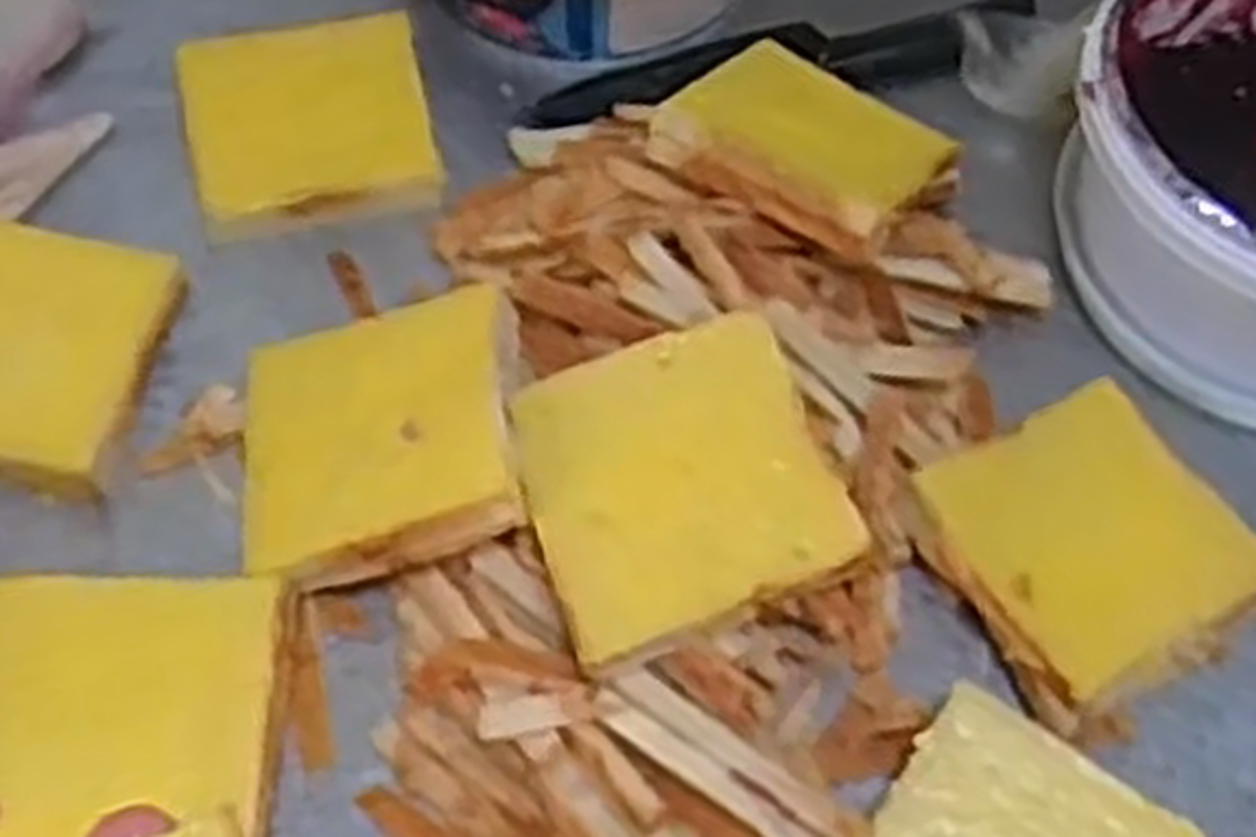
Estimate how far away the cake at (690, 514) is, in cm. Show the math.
Endpoints: (538, 544), (811, 425)
Physical size ≈ 11.2 cm
Size in the image = sqrt((811 - 538)^2 + (544 - 425)^2) = 298 px
Focal length ≈ 1730 px
Distance from the camera = focal length * physical size / size in the image = 1730 * 11.2 / 298 = 65.0 cm
